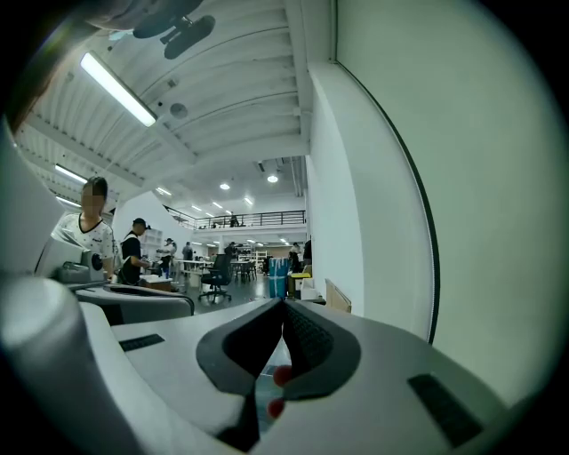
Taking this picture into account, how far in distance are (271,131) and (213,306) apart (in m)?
3.153

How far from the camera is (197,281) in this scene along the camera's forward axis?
303.5 centimetres

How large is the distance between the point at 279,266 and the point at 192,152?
9.228 ft

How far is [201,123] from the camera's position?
55.14 inches

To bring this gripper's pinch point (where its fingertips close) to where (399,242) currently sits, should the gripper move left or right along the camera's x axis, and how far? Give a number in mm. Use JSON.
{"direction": "right", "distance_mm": 310}

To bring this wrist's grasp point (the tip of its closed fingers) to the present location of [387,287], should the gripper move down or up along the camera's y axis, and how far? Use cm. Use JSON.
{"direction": "down", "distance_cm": 9.6}

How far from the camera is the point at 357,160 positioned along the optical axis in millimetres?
362

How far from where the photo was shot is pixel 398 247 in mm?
287

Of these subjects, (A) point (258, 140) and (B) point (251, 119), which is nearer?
(B) point (251, 119)

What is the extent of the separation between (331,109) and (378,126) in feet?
0.685

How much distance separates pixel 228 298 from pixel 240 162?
8.958ft

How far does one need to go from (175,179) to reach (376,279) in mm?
3242

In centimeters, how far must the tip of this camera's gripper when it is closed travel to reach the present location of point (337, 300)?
57.4

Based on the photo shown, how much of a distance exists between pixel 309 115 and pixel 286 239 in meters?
3.715

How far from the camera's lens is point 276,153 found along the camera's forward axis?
183.5cm

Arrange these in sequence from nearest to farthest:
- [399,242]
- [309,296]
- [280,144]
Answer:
1. [399,242]
2. [309,296]
3. [280,144]

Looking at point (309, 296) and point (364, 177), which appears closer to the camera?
point (364, 177)

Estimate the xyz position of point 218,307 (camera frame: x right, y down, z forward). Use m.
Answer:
(-1.240, 1.461, 2.100)

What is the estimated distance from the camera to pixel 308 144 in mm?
1794

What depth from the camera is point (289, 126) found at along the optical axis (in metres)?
1.669

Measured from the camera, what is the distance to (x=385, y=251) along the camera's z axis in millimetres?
292

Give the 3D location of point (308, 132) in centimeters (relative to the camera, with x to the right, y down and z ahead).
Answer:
(33.0, -134.1, 162.8)

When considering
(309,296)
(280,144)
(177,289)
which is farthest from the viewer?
(177,289)

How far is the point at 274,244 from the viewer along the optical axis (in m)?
4.605

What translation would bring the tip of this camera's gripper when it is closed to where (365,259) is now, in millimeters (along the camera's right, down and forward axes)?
(207, 24, 192)

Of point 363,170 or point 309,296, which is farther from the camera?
point 309,296

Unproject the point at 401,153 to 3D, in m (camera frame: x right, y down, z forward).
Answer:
(0.407, -0.263, 0.343)
